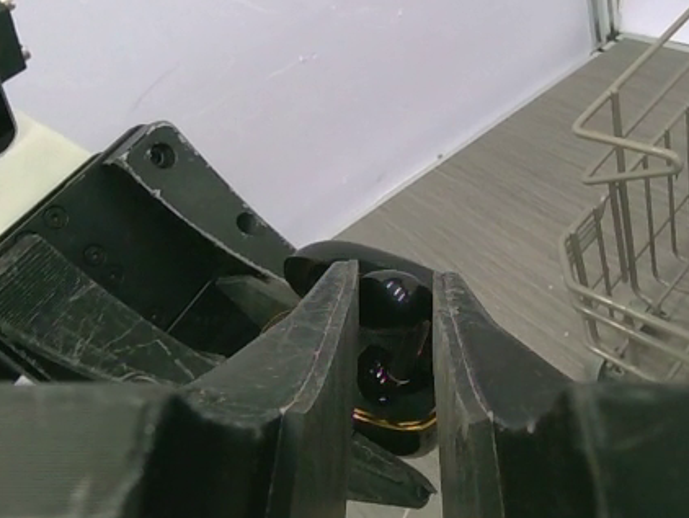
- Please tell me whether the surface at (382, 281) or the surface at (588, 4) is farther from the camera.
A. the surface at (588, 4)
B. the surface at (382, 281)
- A. the surface at (588, 4)
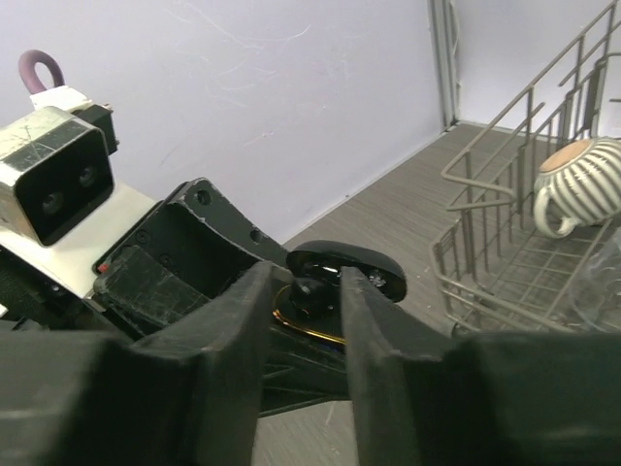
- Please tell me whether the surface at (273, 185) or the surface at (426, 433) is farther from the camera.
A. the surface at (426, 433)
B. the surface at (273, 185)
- B. the surface at (273, 185)
